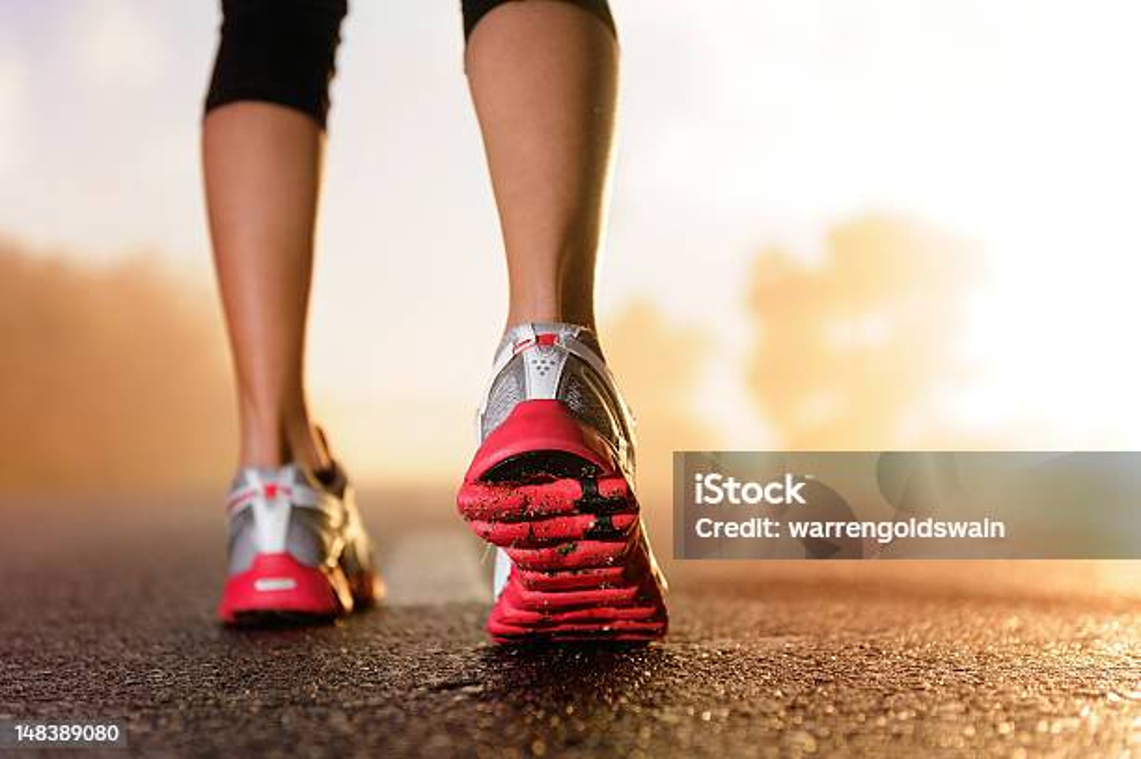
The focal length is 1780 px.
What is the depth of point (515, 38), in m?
1.049
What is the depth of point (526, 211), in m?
1.029
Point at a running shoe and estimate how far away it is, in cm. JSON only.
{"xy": [562, 495], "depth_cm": 93.5}
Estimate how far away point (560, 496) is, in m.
0.935
